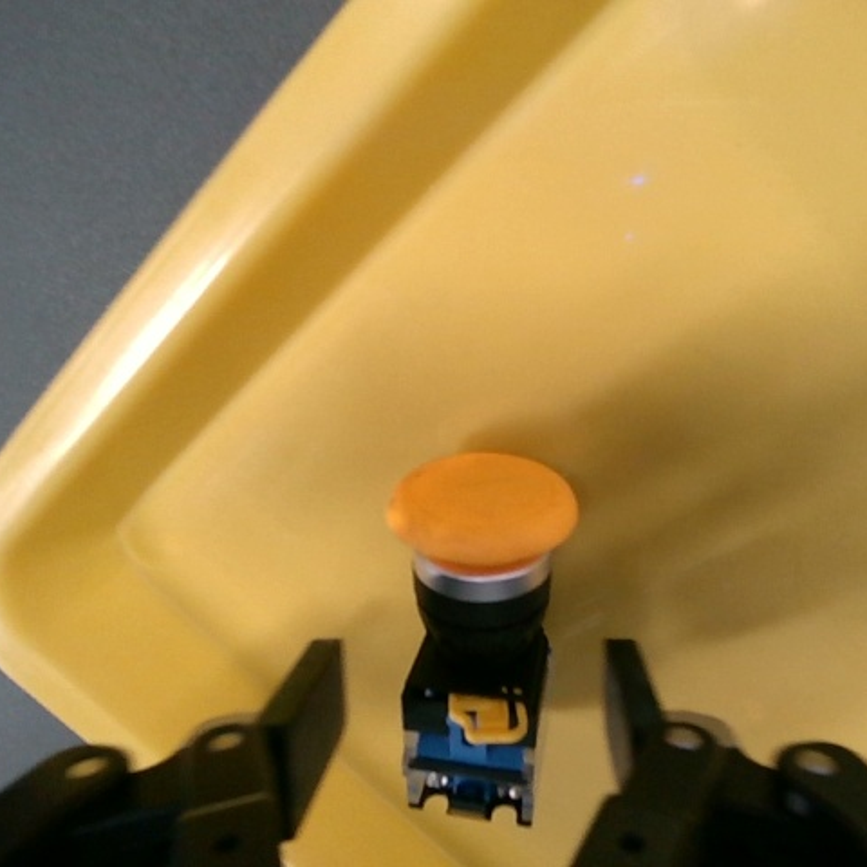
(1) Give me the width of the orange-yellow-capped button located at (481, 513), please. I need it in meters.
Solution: 0.036
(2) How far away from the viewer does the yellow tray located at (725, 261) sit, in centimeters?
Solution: 13.4
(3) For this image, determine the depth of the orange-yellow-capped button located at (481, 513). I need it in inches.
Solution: 5.2
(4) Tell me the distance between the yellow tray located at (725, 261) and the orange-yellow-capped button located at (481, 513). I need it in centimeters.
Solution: 6.7
